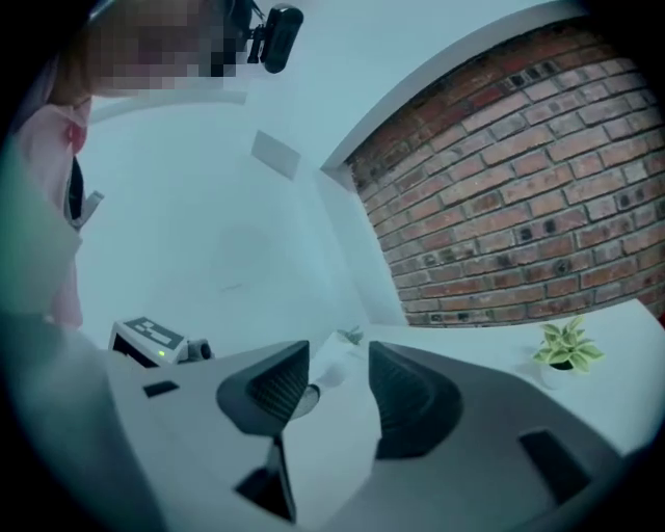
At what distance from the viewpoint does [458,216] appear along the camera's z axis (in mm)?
404

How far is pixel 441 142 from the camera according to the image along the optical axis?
0.365 m

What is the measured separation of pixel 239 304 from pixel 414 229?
2.128ft

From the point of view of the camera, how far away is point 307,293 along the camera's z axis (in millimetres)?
596

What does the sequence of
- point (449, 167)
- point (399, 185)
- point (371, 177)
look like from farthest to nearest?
point (371, 177) > point (399, 185) > point (449, 167)

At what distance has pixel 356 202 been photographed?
2.163 ft

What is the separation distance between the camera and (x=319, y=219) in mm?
594

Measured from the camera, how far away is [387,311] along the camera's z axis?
610 millimetres

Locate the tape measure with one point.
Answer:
(306, 401)

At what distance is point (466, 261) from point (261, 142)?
885mm

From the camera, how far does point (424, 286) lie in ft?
1.810

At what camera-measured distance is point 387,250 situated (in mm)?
640

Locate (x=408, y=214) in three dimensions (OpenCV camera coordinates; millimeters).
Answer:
(252, -180, 526)

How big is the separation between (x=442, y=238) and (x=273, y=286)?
59.7cm

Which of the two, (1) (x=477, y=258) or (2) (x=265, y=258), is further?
(2) (x=265, y=258)

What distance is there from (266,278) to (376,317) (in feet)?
1.407

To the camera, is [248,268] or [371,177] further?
[371,177]

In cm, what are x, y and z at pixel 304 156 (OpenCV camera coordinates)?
(-14.1, -44.7, 56.8)
